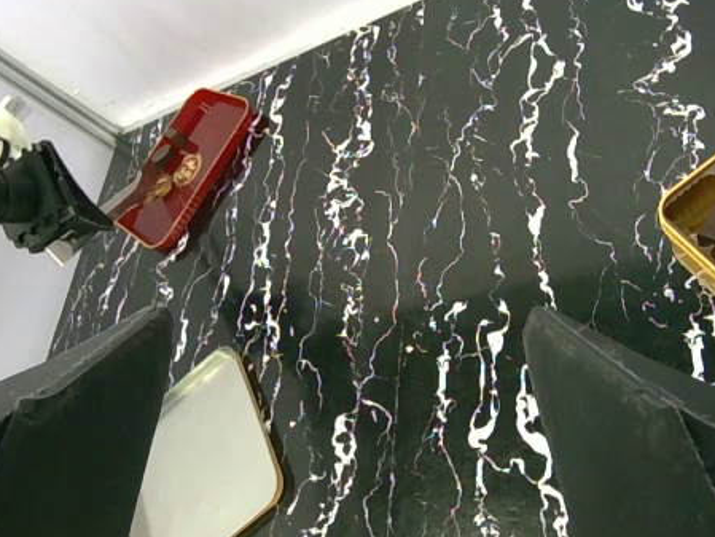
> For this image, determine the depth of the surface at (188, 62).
around 92.6 centimeters
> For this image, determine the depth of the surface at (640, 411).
around 9.0 centimeters
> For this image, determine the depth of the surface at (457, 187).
around 59.7 centimeters
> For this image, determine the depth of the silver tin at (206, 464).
around 63.2 centimeters
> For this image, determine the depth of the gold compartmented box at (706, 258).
around 38.7 centimeters
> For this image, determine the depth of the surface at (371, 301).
around 59.9 centimeters
